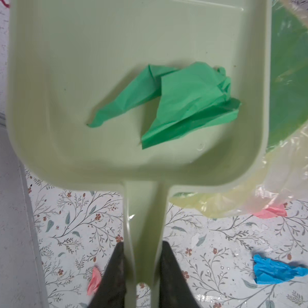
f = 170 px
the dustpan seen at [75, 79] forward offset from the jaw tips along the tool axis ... 5 cm
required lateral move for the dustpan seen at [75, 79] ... Left
